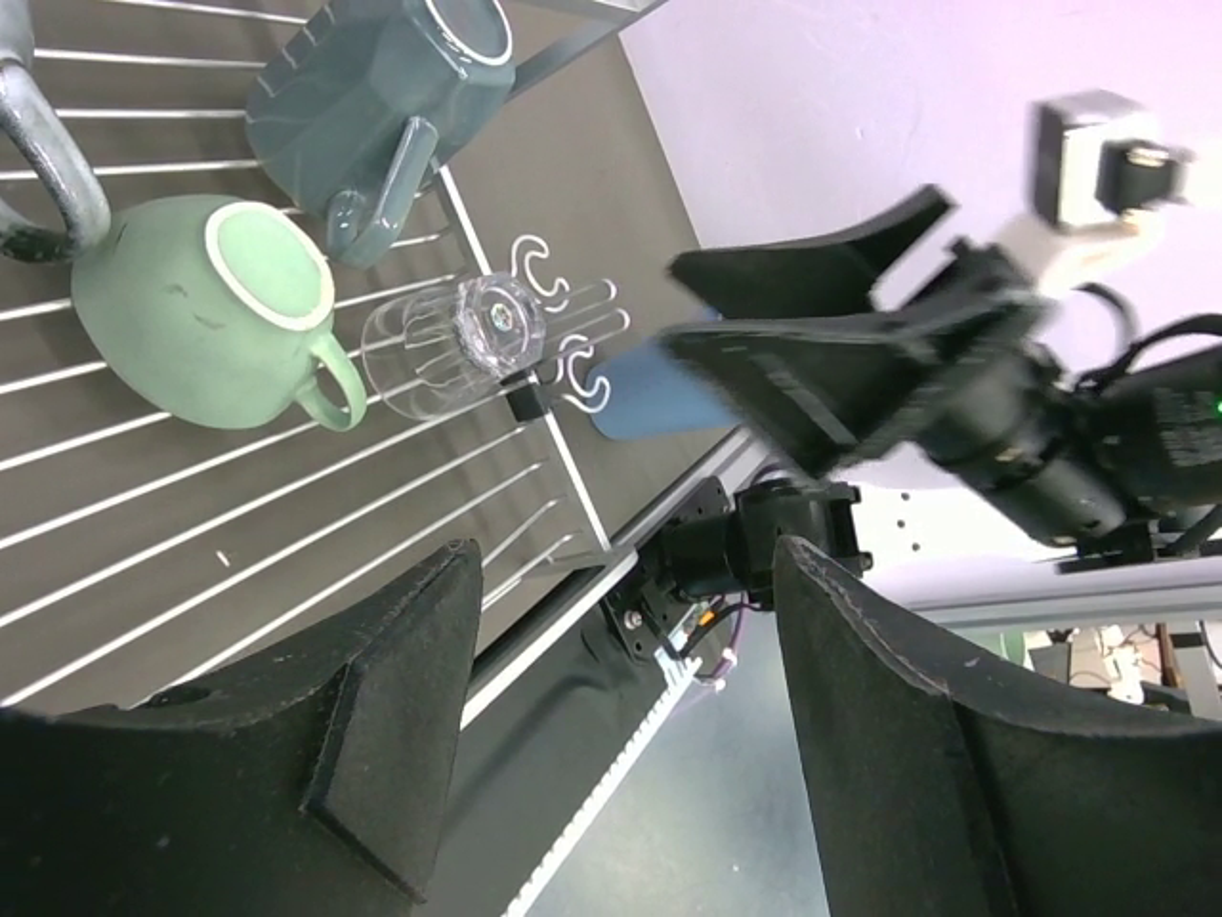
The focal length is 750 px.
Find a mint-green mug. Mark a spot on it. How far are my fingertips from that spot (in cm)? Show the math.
Where the fingertips would meet: pixel (625, 556), depth ≈ 14.9 cm
Mint-green mug: pixel (205, 295), depth ≈ 25.3 cm
Ahead = object depth − fingertip depth = 25.3 − 14.9 = 10.4 cm
Right of the fingertips ≈ -14.3 cm
Down from the fingertips ≈ -7.5 cm
Total distance = √(ahead² + right² + down²) = √(10.4² + (-14.3)² + (-7.5)²) = 19.2 cm
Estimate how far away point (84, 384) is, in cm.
30.3
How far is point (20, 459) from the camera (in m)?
0.28
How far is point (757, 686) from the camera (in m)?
0.66
